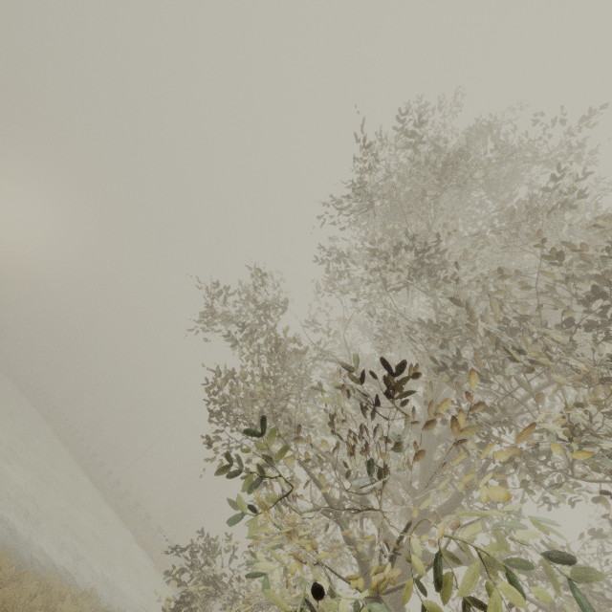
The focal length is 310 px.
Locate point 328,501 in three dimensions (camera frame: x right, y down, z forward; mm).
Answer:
(409, 3560, 5570)

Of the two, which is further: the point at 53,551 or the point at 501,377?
the point at 53,551

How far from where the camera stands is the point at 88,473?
27859mm

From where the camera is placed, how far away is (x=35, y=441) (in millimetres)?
24906

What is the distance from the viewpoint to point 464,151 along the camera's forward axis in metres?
6.18

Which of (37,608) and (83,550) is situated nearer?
(37,608)

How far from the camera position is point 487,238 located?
570 cm

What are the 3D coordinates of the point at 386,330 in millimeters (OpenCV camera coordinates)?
(2117, 639, 8016)

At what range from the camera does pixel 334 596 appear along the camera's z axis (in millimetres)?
2541

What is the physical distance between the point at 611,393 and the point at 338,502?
4876 mm

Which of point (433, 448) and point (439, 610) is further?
point (433, 448)

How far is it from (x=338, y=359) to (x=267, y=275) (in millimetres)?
3022

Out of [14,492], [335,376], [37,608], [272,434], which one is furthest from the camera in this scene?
[14,492]

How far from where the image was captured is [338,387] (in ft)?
11.2

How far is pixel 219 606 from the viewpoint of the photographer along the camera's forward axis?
2338 centimetres

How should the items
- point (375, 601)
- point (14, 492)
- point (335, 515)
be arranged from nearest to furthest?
point (375, 601) < point (335, 515) < point (14, 492)

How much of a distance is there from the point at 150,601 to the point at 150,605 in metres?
0.67

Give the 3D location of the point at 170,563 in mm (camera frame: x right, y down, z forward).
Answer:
(-9583, 18252, 21672)

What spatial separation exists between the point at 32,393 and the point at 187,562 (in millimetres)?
33160

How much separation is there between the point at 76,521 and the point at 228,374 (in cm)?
1736
